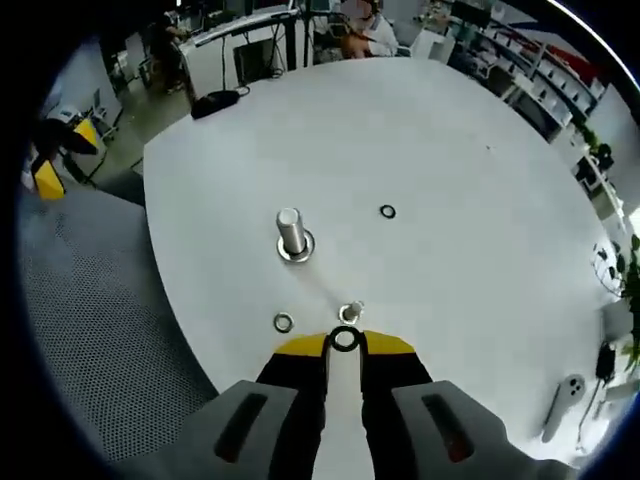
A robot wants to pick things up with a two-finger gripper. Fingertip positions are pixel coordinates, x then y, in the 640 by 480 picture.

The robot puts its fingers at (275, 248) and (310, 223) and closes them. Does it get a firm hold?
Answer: Yes

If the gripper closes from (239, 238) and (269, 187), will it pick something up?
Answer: No

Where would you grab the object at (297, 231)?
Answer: [[270, 243], [315, 230]]

